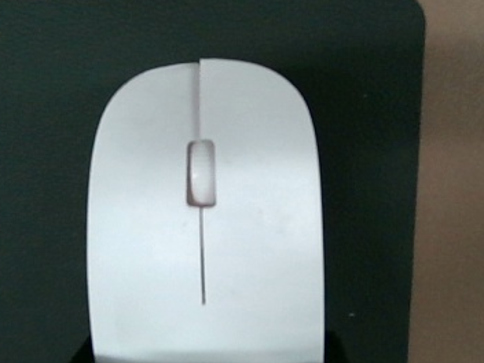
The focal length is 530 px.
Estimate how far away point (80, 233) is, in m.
0.185
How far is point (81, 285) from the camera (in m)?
0.188
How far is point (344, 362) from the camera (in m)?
0.139
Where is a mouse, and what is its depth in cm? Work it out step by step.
Location: (205, 205)
Opposite edges: (87, 270), (322, 266)
Size in pixels = sqrt((322 - 87)^2 + (270 - 266)^2) = 235 px
Real size ≈ 5.6 cm
Distance from the camera = focal length * real size / size in pixels = 530 * 5.6 / 235 = 12.6 cm
